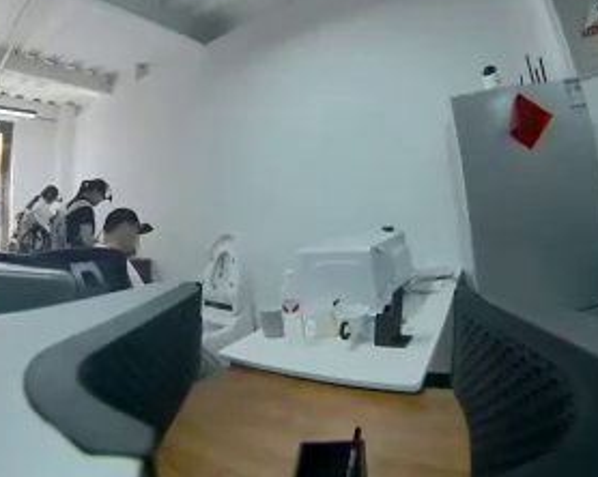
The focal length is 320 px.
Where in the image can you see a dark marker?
(353, 450)

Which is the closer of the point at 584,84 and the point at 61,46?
the point at 584,84

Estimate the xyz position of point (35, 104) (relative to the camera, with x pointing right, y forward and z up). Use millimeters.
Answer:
(-4111, 3957, 1744)

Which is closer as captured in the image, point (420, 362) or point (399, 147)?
point (420, 362)

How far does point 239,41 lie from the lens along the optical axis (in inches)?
91.65

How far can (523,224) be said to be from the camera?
99.8cm

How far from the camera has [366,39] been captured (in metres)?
1.733

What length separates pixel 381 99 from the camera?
1.750m

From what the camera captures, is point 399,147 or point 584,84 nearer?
point 584,84

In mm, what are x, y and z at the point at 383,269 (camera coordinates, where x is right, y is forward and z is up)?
(298, 1164, -117)

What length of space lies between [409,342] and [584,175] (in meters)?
0.819

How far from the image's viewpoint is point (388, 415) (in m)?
0.652

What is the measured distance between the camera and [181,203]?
2.881 m

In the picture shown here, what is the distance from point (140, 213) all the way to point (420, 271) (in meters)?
2.840

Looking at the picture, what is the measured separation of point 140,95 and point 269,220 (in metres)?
2.300

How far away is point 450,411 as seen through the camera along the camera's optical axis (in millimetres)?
619

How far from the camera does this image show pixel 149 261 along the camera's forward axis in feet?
10.719

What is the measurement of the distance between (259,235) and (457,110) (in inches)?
66.09
